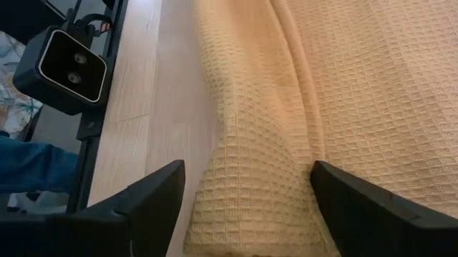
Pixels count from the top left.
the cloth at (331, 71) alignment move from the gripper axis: right by 5 cm; up by 4 cm
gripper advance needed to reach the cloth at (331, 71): 4 cm
